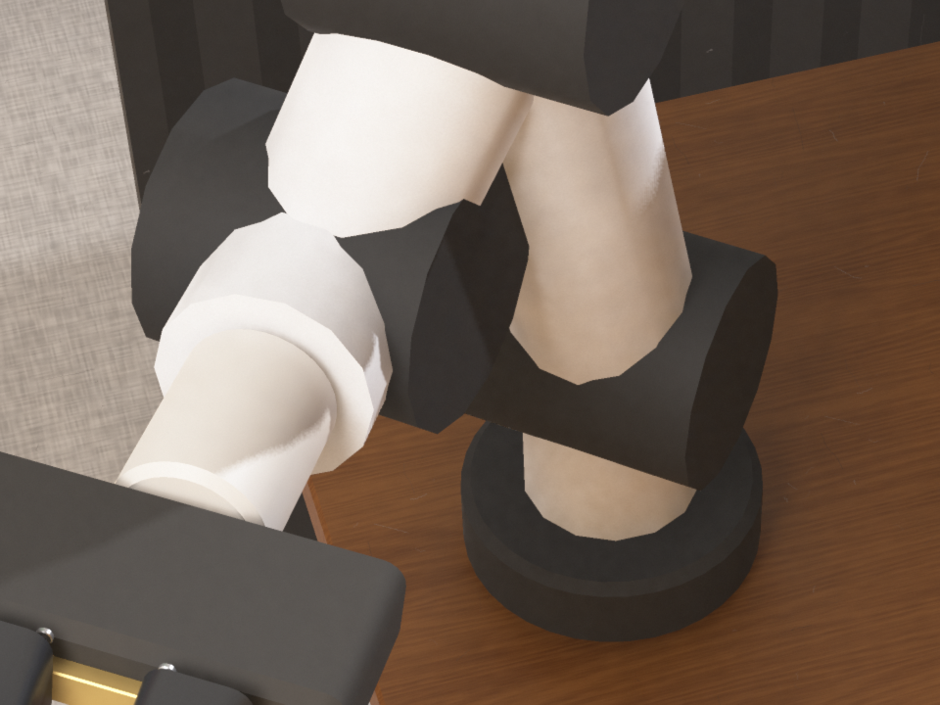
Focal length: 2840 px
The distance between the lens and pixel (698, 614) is 1.082 m.
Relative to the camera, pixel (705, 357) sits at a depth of 0.985 m.
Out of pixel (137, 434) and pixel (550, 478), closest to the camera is pixel (550, 478).
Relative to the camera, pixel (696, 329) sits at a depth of 0.990 m.
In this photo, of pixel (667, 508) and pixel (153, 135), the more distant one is pixel (153, 135).
